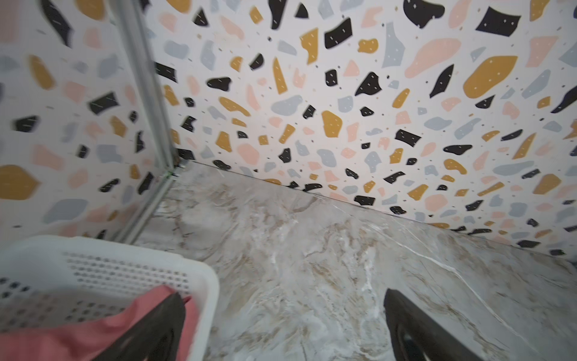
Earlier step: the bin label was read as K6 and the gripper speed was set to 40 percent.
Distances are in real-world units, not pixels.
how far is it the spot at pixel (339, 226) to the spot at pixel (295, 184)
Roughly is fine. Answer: Estimated: 15 cm.
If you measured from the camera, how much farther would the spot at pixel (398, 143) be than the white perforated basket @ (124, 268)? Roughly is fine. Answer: Something like 15 cm.
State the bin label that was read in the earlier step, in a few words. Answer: Bin label K6
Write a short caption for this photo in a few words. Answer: Basket on a marbled surface by terrazzo-patterned panels
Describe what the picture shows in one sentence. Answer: A white basket with something pink inside sits at the lower left on a grey marbled surface, in front of pale panels with a terrazzo pattern, with dark gripper fingers at the bottom edge.
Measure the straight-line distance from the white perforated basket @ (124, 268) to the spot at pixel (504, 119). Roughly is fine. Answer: My estimate is 67 cm.
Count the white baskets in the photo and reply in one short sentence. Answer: There is one white basket.
